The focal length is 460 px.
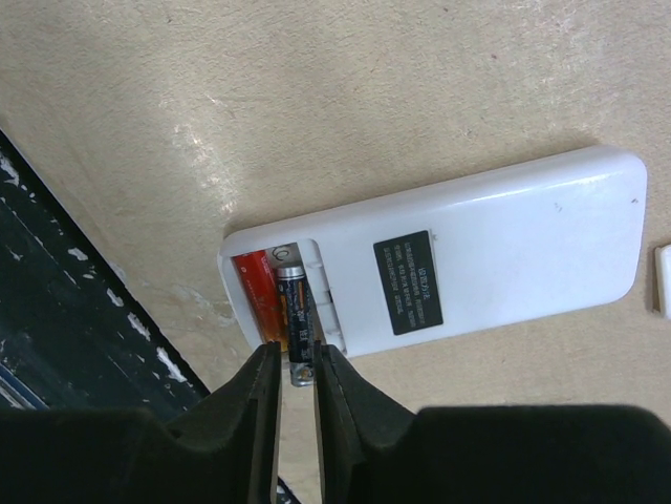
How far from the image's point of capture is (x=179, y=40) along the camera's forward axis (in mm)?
124

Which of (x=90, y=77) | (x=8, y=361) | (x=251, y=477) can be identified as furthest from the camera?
(x=8, y=361)

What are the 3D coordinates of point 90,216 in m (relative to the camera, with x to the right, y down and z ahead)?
(-0.082, -0.012, 0.147)

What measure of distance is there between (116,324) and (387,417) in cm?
12.6

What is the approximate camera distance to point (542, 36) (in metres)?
0.133

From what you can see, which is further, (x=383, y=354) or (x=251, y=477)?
(x=383, y=354)

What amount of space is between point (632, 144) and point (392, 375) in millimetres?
118

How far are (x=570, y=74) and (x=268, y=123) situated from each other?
0.090 m

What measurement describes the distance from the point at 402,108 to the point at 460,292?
0.061 m

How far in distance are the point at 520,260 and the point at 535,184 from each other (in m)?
0.025

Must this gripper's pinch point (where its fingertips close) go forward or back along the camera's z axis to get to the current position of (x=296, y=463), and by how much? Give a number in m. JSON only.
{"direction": "forward", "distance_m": 0.067}

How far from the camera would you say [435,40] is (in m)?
0.131

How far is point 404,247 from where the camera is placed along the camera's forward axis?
142mm

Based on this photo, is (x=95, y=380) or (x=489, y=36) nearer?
(x=489, y=36)

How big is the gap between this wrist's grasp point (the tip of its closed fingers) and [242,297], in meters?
0.023

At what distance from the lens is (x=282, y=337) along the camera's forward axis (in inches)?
6.19

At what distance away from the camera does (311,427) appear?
0.667 ft

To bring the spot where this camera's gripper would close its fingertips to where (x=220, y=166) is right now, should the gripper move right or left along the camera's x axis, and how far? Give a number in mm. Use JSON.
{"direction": "left", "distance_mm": 24}

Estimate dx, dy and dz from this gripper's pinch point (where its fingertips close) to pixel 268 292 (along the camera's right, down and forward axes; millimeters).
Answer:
(-10, -15, 3)

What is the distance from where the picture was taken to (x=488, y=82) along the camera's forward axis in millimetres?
137

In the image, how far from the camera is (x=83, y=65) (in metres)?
0.125

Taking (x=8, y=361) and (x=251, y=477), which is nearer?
(x=251, y=477)

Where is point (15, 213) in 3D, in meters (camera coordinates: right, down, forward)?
(-0.105, -0.013, 0.141)

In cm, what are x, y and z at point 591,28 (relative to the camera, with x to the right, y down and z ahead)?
(7.2, -6.3, 13.3)

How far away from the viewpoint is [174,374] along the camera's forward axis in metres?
0.179

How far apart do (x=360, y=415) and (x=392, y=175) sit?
8.9cm

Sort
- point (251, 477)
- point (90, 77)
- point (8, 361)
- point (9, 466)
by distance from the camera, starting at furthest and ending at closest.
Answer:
1. point (8, 361)
2. point (90, 77)
3. point (251, 477)
4. point (9, 466)
